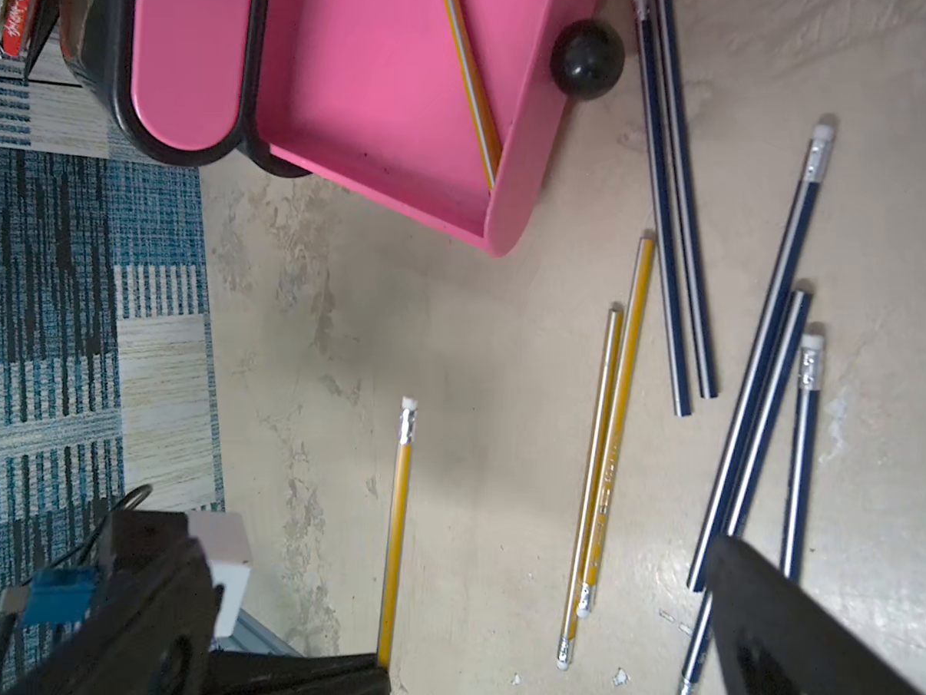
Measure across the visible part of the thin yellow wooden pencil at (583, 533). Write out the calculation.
Real span: about 19.5 cm
Edge pixels: (563, 669), (618, 305)
Span in the image = sqrt((618 - 563)^2 + (669 - 305)^2) = 368 px
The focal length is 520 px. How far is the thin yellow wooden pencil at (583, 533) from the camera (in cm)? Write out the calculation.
Distance from the camera = focal length * real span / span in the image = 520 * 19.5 / 368 = 27.6 cm
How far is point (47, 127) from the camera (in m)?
0.693
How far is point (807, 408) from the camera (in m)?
0.200
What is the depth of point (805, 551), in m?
0.206
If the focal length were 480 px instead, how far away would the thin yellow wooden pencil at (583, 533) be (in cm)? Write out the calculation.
Distance from the camera = focal length * real span / span in the image = 480 * 19.5 / 368 = 25.4 cm
